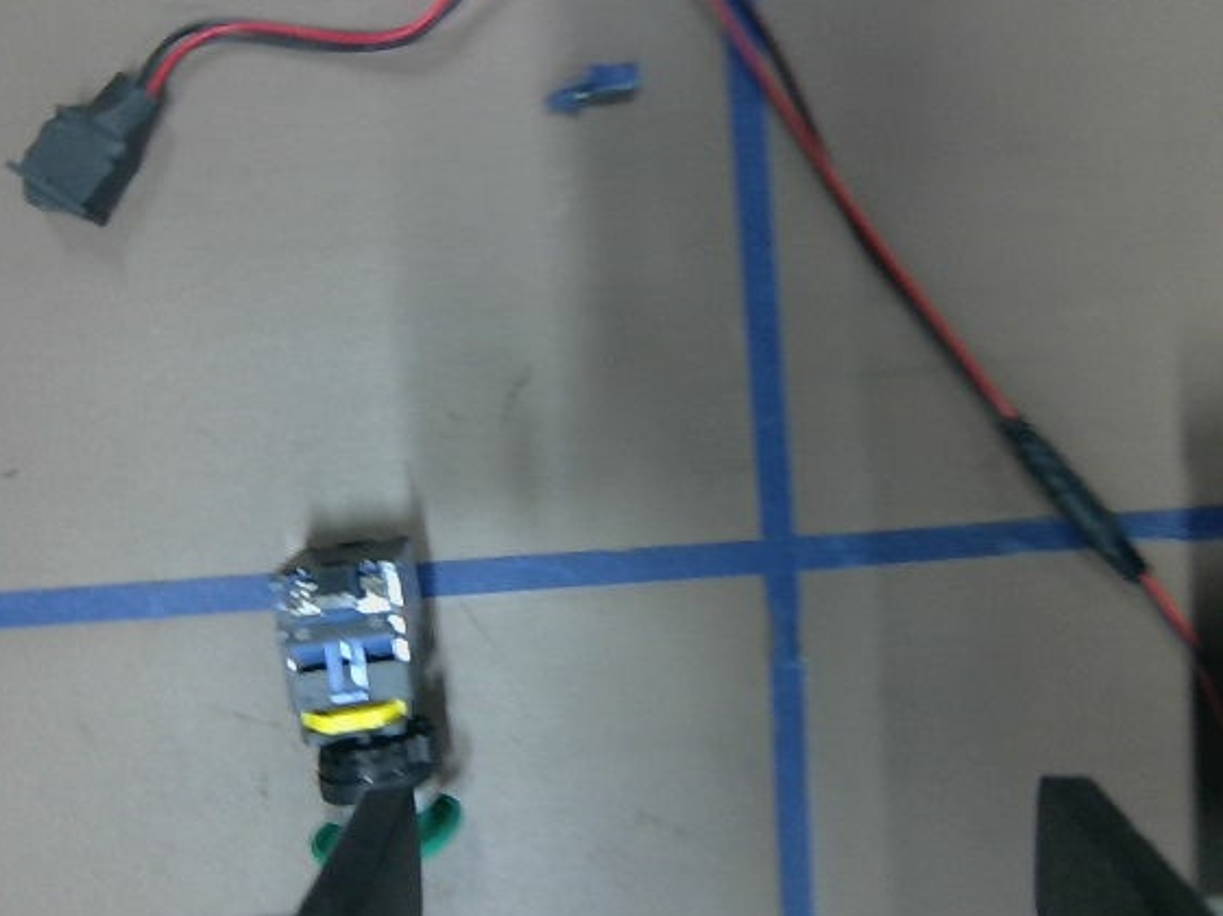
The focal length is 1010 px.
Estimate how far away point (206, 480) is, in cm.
27.0
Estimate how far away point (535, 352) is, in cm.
27.5
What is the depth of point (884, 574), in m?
0.290
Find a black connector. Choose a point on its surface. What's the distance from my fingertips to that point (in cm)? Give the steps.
Where the fingertips would meet: at (718, 805), depth ≈ 16.0 cm
Black connector: at (83, 155), depth ≈ 24.6 cm
Forward = object depth − fingertip depth = 24.6 − 16.0 = 8.6 cm
Right of the fingertips ≈ -14.8 cm
Down from the fingertips ≈ -12.7 cm
Total distance = √(forward² + right² + down²) = √(8.6² + (-14.8)² + (-12.7)²) = 21.3 cm
